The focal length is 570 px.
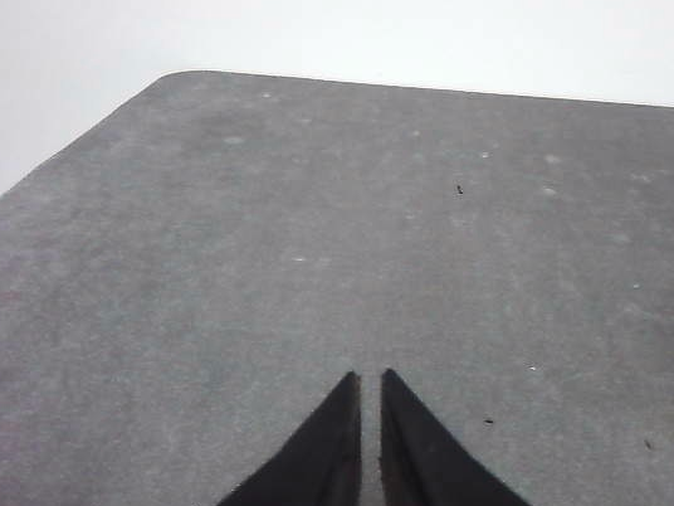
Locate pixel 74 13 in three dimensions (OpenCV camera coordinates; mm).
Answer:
(-307, -281, 692)

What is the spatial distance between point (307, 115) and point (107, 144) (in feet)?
0.651

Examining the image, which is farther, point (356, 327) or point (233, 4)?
point (233, 4)

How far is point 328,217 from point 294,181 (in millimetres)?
63

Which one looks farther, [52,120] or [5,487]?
[52,120]

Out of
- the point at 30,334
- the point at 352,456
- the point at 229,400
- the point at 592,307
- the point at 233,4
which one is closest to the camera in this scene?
the point at 352,456

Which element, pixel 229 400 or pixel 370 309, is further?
pixel 370 309

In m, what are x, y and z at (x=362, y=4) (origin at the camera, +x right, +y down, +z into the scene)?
(0.030, -0.284, 0.653)

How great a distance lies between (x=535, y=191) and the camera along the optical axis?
470 millimetres

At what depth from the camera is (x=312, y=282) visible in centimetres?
35.5

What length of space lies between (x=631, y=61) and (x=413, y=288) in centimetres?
49.1

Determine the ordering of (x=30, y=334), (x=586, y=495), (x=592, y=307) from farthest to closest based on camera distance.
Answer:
(x=592, y=307) > (x=30, y=334) > (x=586, y=495)

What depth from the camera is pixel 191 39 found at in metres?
0.696

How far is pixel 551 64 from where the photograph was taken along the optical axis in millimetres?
666

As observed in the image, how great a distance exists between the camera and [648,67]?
655 mm

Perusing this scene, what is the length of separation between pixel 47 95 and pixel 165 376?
1.975 feet

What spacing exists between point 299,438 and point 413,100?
0.613 m

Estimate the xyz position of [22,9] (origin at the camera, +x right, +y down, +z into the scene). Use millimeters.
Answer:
(-368, -286, 694)

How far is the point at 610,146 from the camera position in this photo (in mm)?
561

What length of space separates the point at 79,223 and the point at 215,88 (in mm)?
314

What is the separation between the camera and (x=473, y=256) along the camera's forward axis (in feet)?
1.263

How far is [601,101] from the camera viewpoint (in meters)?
0.683

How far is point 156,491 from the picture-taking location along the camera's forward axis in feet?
0.768
